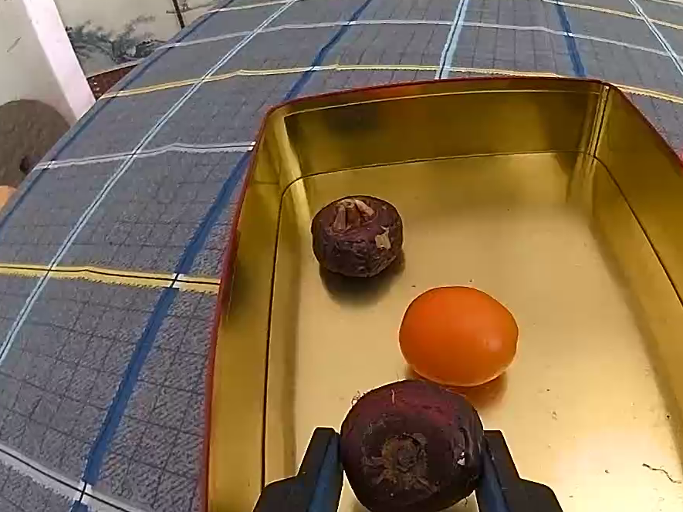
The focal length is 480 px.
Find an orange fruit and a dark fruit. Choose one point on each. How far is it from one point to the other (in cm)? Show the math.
Orange fruit: pixel (456, 334), depth: about 14.9 cm
Dark fruit: pixel (413, 438), depth: about 11.1 cm
Offset across the image: about 2.8 cm
Depth offset = 14.9 - 11.1 = 3.8 cm
Total distance = sqrt(offset across the image^2 + depth offset^2) = sqrt(2.8^2 + 3.8^2) = 4.7 cm
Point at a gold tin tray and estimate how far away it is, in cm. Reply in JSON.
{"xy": [654, 393], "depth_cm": 16.2}
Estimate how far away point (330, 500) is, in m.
0.098
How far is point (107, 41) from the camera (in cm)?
112.8
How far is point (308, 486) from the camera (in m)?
0.092
